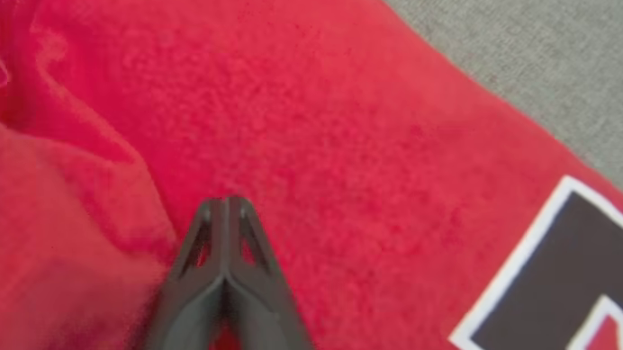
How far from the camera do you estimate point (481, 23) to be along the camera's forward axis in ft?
0.532

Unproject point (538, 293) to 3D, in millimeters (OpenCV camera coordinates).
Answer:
(45, 24, 102)

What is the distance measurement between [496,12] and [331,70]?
90 millimetres

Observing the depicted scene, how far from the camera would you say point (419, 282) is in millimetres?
98

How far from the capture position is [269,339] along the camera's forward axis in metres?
0.065

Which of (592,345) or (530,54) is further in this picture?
(530,54)

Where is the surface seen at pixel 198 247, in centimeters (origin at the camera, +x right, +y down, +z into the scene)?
(-2.2, 1.4, 8.5)

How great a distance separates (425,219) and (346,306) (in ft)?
0.081

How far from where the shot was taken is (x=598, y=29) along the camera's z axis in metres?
0.174

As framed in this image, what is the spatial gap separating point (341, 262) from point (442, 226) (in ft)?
0.073

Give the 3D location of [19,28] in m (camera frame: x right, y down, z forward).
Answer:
(-0.067, -0.035, 0.091)

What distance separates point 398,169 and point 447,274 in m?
0.024

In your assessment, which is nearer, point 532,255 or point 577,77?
point 532,255

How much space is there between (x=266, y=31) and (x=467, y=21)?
0.087m

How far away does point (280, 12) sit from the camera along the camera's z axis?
102 mm

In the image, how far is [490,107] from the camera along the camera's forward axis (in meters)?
0.110

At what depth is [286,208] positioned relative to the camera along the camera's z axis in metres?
0.099

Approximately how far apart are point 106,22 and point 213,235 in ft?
0.181

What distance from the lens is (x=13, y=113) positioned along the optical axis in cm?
9.8

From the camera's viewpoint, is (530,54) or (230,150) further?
(530,54)

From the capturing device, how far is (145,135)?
9.8cm
